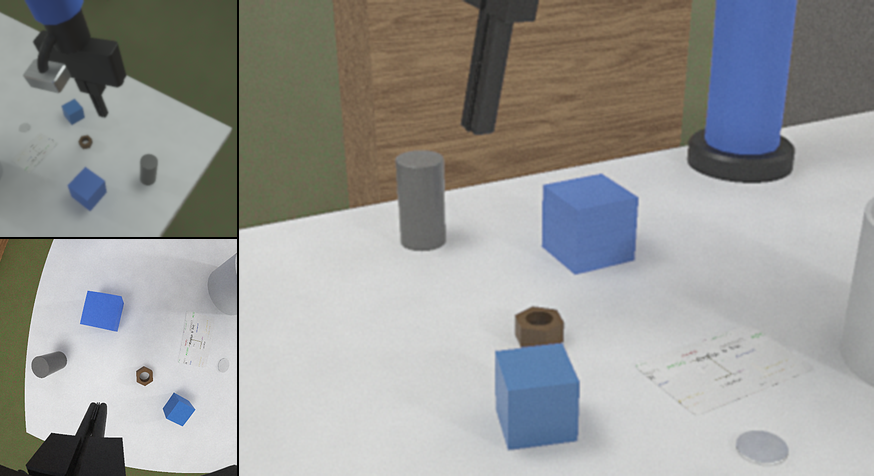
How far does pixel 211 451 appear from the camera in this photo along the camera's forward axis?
257 mm

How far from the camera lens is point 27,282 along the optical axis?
2.818ft

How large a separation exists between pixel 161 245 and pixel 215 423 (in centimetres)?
34.9

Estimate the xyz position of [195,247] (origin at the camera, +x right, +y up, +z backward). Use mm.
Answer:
(141, 197, -203)

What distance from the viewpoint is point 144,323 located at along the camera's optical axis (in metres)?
0.235

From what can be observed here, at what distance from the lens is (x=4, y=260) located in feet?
2.780

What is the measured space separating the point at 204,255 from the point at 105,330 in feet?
0.746

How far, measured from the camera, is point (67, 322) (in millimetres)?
247

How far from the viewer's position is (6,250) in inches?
32.77

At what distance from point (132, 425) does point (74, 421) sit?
112mm

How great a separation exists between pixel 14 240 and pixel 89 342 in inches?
54.86

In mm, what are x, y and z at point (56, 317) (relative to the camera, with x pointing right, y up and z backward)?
(-109, 71, -248)

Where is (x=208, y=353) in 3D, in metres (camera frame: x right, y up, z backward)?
(0.153, 0.006, -0.230)

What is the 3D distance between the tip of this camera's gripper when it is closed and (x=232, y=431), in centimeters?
31.0

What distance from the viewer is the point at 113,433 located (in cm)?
27.0

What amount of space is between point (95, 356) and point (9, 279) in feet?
3.876

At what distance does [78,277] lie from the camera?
233 millimetres

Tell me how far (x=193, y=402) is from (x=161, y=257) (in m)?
0.256

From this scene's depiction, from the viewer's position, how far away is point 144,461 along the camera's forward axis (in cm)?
27.4
